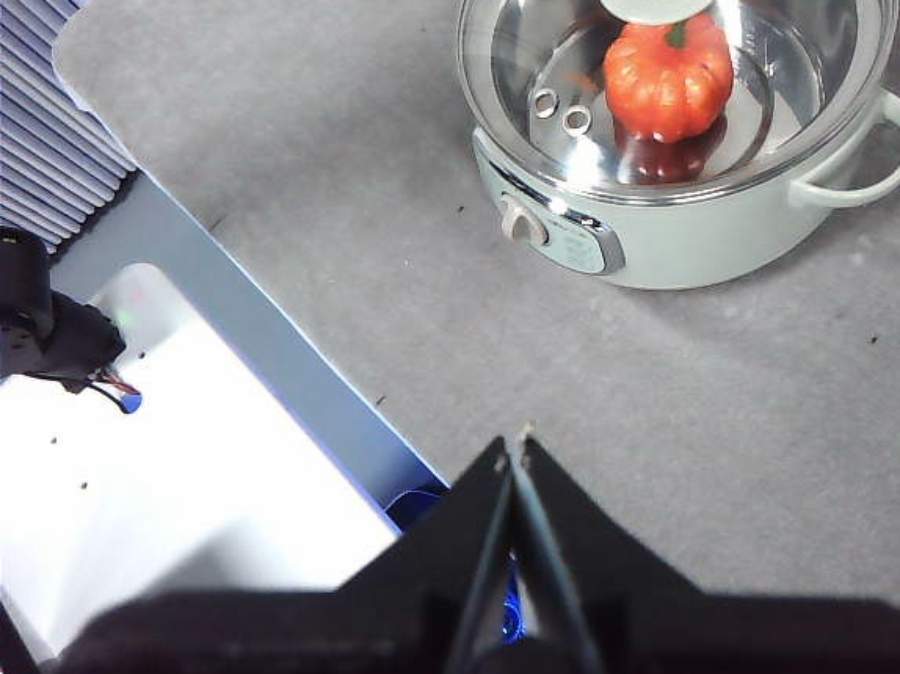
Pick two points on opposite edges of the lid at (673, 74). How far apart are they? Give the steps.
Physical size ~ 22.6 cm
Opposite edges: (461, 74), (880, 74)
Size in pixels = 880 - 461 = 419 px
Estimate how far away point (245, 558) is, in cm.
47.6
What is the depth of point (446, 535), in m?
0.091
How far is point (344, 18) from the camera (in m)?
0.634
